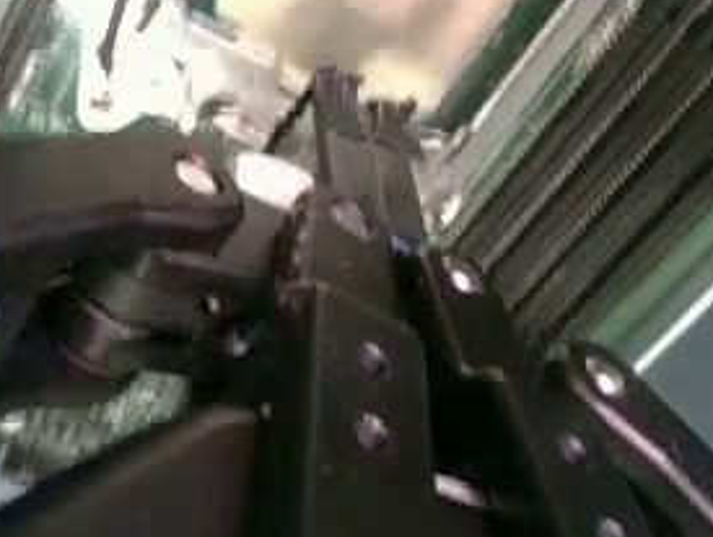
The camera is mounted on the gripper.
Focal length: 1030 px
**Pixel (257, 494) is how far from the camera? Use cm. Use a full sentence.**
Pixel (257, 494) sits 7.8 centimetres from the camera.

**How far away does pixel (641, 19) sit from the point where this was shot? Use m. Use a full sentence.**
Measured from the camera, pixel (641, 19) is 0.178 metres away.

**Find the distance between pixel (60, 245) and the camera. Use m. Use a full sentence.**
The camera is separated from pixel (60, 245) by 0.093 metres.

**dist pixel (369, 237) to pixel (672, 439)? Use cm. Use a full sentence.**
Pixel (369, 237) and pixel (672, 439) sit about 4.0 centimetres from each other.

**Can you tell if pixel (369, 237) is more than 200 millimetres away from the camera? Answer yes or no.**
no

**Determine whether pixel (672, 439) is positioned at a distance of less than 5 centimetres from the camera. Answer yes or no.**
no

